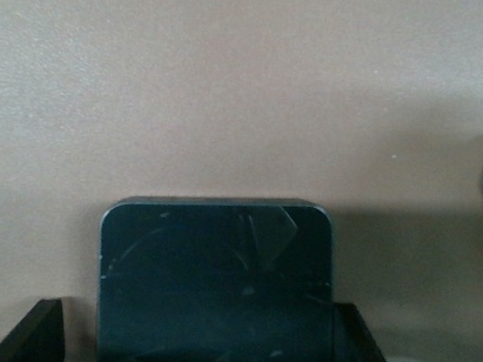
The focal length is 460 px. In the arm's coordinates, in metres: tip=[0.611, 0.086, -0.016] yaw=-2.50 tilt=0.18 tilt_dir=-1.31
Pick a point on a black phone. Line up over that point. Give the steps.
Black phone: pixel (215, 301)
Going straight down, the gripper lands at: (201, 314)
Gap right in the picture ≈ 0.004 m
Gap up in the picture ≈ 0.014 m
Picture right, in the arm's axes = (cos(yaw), sin(yaw)) = (cos(-2.50), sin(-2.50)) = (-0.801, -0.598)
Picture up, in the arm's axes = (-sin(yaw), cos(yaw)) = (0.598, -0.801)
Move = gap right × picture right + gap up × picture up = 0.004 × (-0.801, -0.598) + 0.014 × (0.598, -0.801) = (0.005, -0.014) m
Goal = tip + move = (0.611, 0.086) + (0.005, -0.014) = (0.616, 0.072) m
Length of the move = √(0.005² + (-0.014)²) = 0.015 m
Lined up before moving (within 0.02 m)? 0.015 < 0.02, so yes
